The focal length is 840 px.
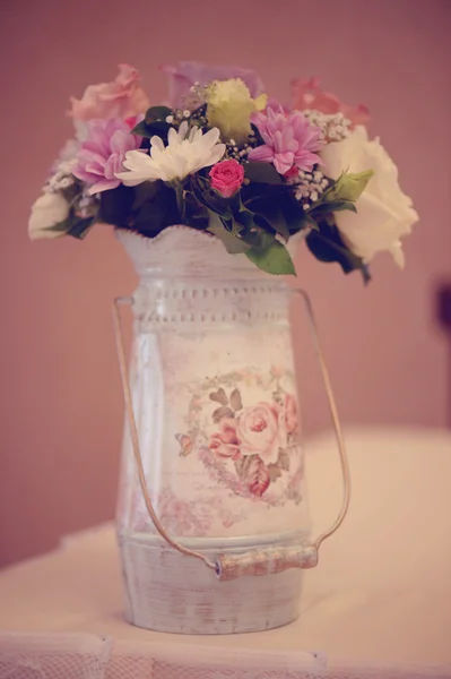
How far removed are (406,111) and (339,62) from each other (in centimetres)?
36

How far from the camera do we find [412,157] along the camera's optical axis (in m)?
2.96

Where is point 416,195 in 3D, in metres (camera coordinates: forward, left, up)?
(2.97, -0.67, 0.51)

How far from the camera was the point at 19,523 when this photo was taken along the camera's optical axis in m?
1.98

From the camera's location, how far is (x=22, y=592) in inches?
34.0

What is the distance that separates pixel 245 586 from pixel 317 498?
1.69 feet

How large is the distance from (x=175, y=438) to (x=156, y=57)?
5.65 ft

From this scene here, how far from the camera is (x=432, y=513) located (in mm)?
1209

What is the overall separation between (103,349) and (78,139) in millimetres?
1390

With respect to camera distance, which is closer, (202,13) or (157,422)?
(157,422)

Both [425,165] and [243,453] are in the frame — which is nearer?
[243,453]

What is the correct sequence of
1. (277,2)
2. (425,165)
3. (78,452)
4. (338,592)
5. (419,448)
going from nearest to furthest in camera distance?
(338,592)
(419,448)
(78,452)
(277,2)
(425,165)

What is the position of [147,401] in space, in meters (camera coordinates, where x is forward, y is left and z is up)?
(0.77, 0.07, -0.06)

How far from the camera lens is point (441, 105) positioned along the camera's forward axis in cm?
303

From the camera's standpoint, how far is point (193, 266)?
75 cm

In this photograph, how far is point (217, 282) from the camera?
758mm

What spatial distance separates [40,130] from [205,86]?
52.9 inches

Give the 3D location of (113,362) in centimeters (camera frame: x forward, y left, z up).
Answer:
(218, 29, -6)

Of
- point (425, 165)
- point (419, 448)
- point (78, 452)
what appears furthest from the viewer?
point (425, 165)

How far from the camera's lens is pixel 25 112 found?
2.00 meters

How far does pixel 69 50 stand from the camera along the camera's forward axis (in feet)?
6.75

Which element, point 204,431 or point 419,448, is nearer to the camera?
point 204,431

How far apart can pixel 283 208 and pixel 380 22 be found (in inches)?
92.4
